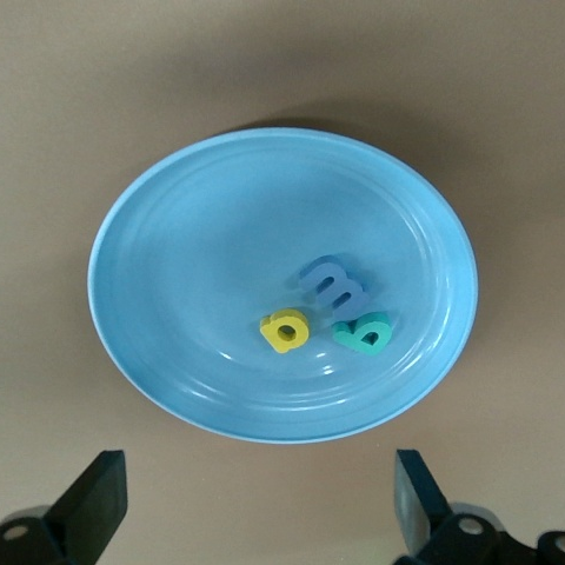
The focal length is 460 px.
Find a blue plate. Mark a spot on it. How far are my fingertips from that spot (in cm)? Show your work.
Where the fingertips would meet: pixel (262, 460), depth ≈ 16.4 cm
Blue plate: pixel (205, 244), depth ≈ 23.2 cm
Ahead = object depth − fingertip depth = 23.2 − 16.4 = 6.8 cm
Right of the fingertips ≈ -3.3 cm
Down from the fingertips ≈ -8.4 cm
Total distance = √(ahead² + right² + down²) = √(6.8² + (-3.3)² + (-8.4)²) = 11.3 cm
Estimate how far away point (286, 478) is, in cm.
34.6
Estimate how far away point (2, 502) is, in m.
0.365
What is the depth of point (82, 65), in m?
0.193
